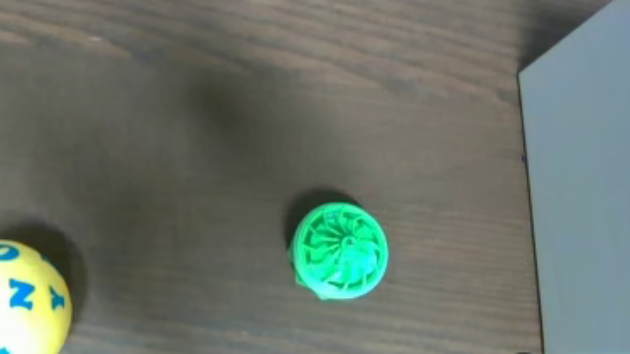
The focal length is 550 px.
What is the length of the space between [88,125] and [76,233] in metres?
0.07

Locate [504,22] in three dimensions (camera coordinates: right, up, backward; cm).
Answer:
(13.1, 10.9, -41.4)

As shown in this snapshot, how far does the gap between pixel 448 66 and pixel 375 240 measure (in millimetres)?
149

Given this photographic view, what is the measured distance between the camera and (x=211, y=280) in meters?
0.30

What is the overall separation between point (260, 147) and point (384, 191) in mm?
80

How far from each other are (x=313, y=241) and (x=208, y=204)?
0.07m

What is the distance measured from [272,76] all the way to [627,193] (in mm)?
201

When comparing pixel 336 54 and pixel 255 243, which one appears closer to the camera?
pixel 255 243

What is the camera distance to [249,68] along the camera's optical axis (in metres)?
0.35

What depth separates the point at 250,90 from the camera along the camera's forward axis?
34.2 centimetres

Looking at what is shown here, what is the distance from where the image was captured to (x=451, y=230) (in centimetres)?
35.0

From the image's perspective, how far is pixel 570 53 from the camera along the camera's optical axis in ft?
1.15

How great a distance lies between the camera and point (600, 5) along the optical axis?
17.48 inches

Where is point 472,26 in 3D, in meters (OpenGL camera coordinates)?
(0.107, 0.105, -0.406)

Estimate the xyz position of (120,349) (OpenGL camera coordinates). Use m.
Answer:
(-0.102, -0.091, -0.274)

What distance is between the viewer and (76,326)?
0.27 m

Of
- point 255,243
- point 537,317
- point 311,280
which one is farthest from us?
point 537,317

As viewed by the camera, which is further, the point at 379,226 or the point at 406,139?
the point at 406,139

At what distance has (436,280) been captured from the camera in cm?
33.7

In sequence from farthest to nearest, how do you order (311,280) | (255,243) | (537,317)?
(537,317), (255,243), (311,280)

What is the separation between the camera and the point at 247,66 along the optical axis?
34.7 cm

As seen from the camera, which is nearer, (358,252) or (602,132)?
(358,252)

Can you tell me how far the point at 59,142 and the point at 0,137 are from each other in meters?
0.03
